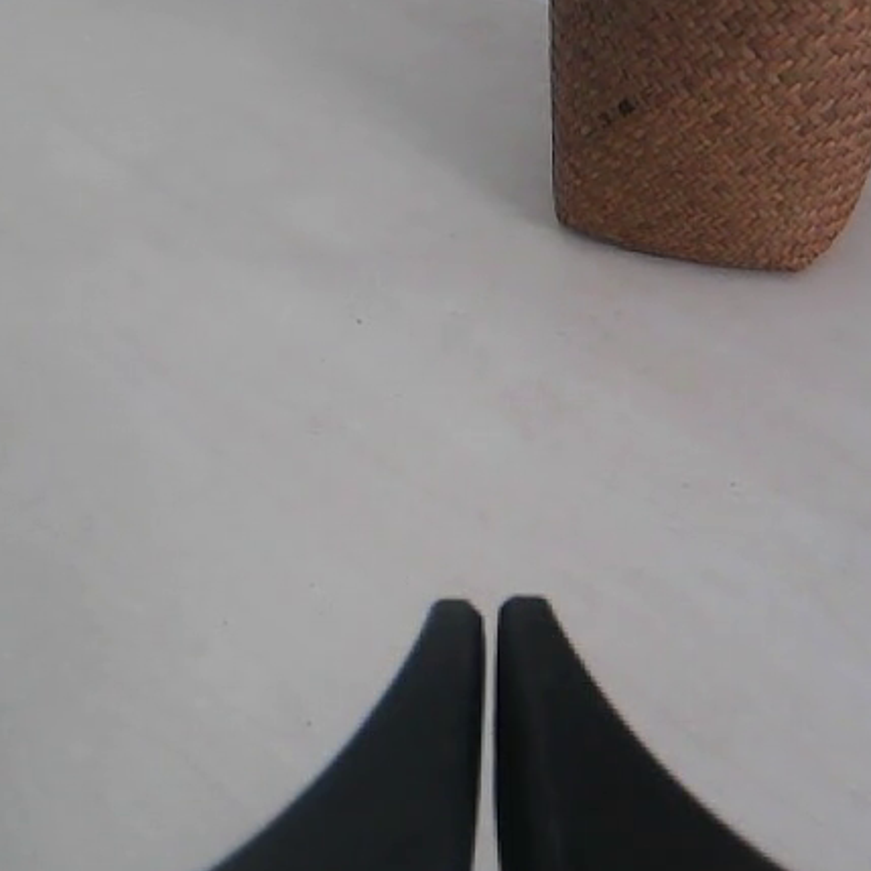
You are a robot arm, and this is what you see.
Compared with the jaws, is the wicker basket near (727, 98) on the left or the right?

The wicker basket near (727, 98)? right.

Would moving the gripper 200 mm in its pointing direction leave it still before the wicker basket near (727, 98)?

Yes.

